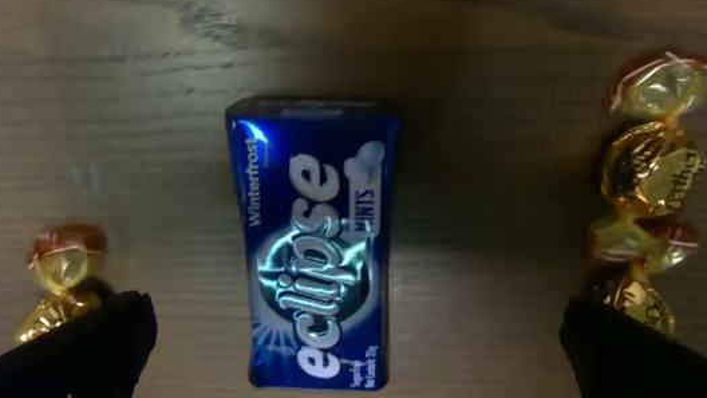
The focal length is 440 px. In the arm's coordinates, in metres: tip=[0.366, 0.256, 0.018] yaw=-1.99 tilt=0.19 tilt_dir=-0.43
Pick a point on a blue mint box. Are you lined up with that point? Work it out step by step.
Blue mint box: at (319, 244)
Going straight down, the gripper lands at: (364, 295)
Error right in the picture: about -0.010 m
Error up in the picture: about 0.012 m
Picture right, in the arm's axes = (cos(yaw), sin(yaw)) = (cos(-1.99), sin(-1.99)) = (-0.407, -0.913)
Picture up, in the arm's axes = (-sin(yaw), cos(yaw)) = (0.913, -0.407)
Move = error right * picture right + error up * picture up = -0.010 * (-0.407, -0.913) + 0.012 * (0.913, -0.407) = (0.015, 0.004) m
Target = tip + move = (0.366, 0.256) + (0.015, 0.004) = (0.381, 0.260) m
Length of the move = sqrt(0.015^2 + 0.004^2) = 0.016 m
Lined up (within 0.02 m)? 0.016 < 0.02, so yes
